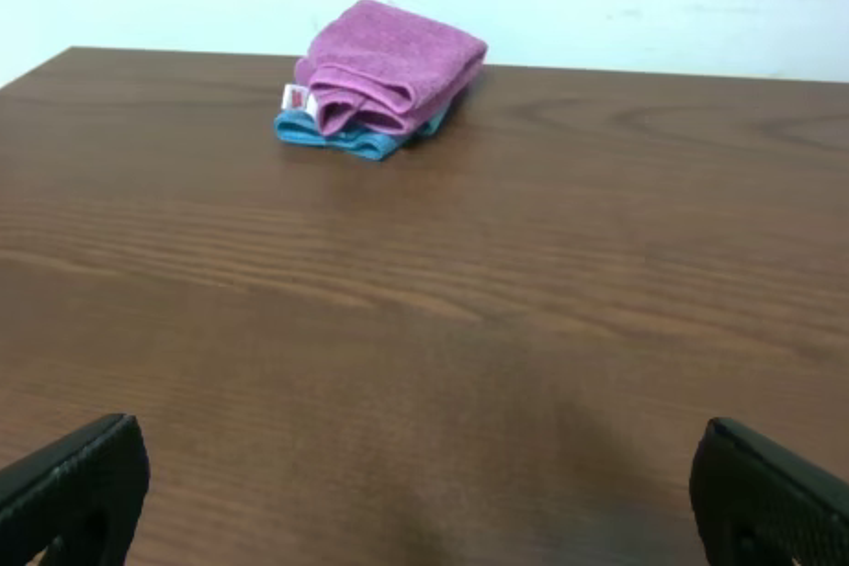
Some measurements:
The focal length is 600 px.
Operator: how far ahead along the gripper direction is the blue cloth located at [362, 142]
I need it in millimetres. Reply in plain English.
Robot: The fingertips would come level with the blue cloth located at [362, 142] after a forward move of 376 mm.
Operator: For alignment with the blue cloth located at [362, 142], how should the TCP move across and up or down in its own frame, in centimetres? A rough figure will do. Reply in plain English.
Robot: To center the blue cloth located at [362, 142] on the tool axis, the gripper moves 4 cm to the left and 7 cm down.
